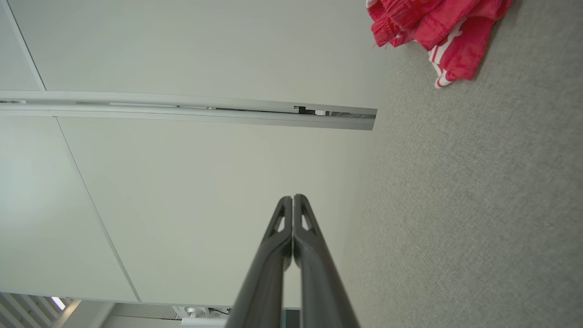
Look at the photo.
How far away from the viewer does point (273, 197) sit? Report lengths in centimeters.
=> 80.5 centimeters
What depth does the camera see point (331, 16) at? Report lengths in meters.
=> 0.563 meters
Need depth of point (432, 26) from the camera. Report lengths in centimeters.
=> 17.5 centimeters
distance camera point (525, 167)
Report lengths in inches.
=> 5.0 inches
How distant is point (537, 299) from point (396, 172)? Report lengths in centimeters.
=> 18.0 centimeters
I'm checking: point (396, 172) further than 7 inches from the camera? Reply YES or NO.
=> YES
